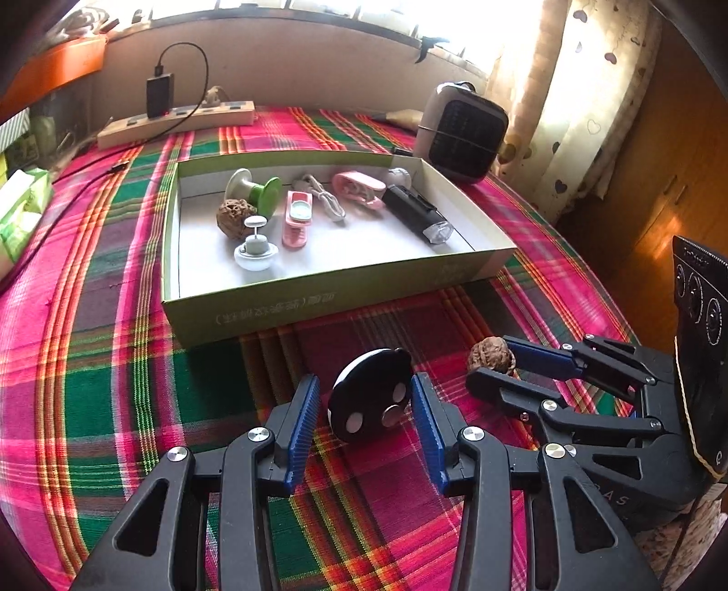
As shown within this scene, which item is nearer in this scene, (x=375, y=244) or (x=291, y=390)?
(x=291, y=390)

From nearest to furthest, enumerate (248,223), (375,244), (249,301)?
(249,301), (248,223), (375,244)

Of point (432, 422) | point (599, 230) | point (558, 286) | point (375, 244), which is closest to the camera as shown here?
point (432, 422)

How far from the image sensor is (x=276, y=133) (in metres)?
0.311

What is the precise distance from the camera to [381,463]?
4.50 inches

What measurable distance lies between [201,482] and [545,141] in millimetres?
991

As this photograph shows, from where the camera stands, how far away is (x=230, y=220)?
15.2 cm

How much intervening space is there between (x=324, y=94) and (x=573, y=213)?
944 mm

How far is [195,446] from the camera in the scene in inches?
3.75

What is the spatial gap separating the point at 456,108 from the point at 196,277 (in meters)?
0.334

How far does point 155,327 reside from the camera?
120 mm

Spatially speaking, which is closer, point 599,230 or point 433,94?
point 433,94

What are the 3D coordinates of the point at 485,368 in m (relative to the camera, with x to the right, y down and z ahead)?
(0.062, 0.030, 0.133)

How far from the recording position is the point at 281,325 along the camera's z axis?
0.471 ft

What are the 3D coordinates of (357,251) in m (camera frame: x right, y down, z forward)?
(-0.005, -0.041, 0.195)

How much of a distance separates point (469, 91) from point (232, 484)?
16.29 inches

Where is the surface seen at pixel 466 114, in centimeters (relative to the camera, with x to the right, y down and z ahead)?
(12.7, -24.4, 27.1)

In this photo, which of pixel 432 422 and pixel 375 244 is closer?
pixel 432 422

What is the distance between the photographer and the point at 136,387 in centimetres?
9.9

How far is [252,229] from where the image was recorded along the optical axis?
0.163 meters

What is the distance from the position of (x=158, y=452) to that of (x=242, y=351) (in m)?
0.067

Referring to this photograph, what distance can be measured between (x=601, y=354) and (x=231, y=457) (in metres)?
0.191

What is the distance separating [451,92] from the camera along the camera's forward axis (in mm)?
255
